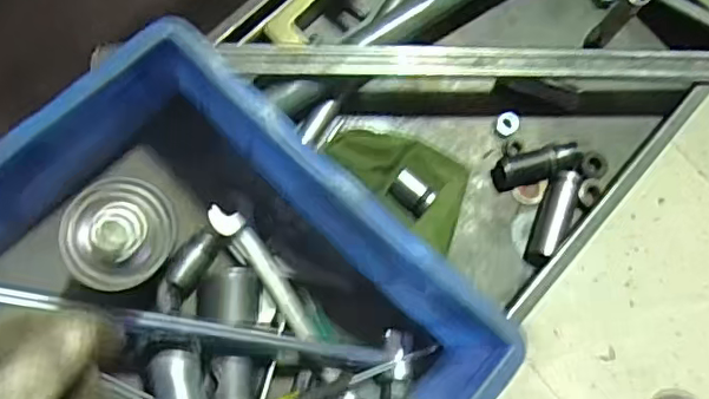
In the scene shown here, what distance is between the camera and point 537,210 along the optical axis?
614 mm

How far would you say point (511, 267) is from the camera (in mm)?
604

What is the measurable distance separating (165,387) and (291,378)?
11.0 cm

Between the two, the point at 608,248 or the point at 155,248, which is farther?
the point at 608,248

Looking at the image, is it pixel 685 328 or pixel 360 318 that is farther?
pixel 685 328

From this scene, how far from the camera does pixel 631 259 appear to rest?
135.9 cm

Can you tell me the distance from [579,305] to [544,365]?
0.453 ft

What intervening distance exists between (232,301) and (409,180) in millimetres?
186

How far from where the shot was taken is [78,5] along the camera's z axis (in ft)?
2.230

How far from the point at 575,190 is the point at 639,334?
0.847m

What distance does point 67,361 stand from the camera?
0.309 meters

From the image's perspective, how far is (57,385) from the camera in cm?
30.2

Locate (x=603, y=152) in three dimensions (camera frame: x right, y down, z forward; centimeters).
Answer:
(23.6, -4.4, 64.0)

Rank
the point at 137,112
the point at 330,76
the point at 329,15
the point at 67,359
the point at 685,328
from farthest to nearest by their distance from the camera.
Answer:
1. the point at 685,328
2. the point at 329,15
3. the point at 330,76
4. the point at 137,112
5. the point at 67,359

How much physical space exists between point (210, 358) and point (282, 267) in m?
0.089

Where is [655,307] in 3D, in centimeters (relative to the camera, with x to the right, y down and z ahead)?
(59.2, 21.2, 134.1)

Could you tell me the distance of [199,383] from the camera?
1.606 feet

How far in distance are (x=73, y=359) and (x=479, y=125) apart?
1.420 ft

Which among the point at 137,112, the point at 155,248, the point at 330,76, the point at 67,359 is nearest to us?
the point at 67,359

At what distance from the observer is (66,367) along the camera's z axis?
0.308 meters

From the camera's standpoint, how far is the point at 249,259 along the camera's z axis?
53.6 cm

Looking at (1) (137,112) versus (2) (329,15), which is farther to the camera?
(2) (329,15)

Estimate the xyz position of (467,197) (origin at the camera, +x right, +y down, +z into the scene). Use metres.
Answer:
(0.103, -0.002, 0.615)
